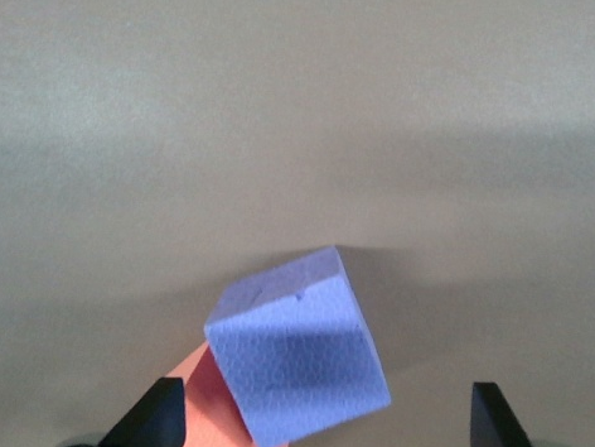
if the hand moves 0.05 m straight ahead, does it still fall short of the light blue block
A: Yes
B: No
B
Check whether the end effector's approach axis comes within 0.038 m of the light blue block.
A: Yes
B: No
A
